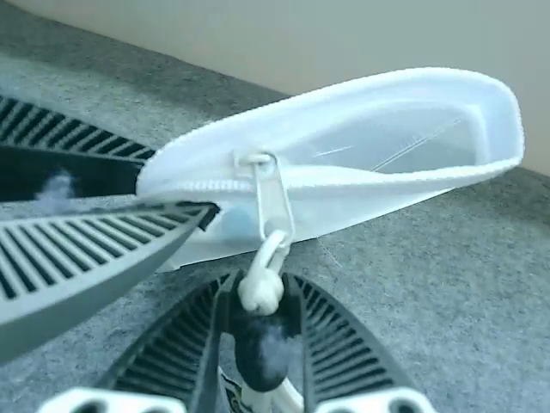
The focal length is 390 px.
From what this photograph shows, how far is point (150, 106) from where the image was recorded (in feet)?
1.43

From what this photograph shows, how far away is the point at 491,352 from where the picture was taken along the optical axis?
269 mm

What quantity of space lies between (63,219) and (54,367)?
18.3cm

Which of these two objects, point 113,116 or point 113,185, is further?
point 113,116

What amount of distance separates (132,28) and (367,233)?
1.422 ft

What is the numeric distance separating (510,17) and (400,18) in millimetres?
106

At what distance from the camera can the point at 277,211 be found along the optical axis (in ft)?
0.40

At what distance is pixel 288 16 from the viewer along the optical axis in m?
0.45

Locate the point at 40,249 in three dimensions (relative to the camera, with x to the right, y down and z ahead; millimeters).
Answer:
(-48, 8, 76)

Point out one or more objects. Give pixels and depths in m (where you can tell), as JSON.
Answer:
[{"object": "pull cord", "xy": [268, 249]}, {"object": "slider", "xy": [255, 164], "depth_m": 0.122}]

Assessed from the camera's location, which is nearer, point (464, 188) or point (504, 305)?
point (504, 305)

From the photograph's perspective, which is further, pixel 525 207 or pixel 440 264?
pixel 525 207

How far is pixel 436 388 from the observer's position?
0.24m

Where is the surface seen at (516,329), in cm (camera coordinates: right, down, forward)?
(17.0, 9.0, 28.5)

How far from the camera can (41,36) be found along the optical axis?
0.52 metres

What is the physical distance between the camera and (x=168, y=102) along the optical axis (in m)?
0.45

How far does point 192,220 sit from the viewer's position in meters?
0.10

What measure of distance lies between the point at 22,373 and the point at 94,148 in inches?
7.11
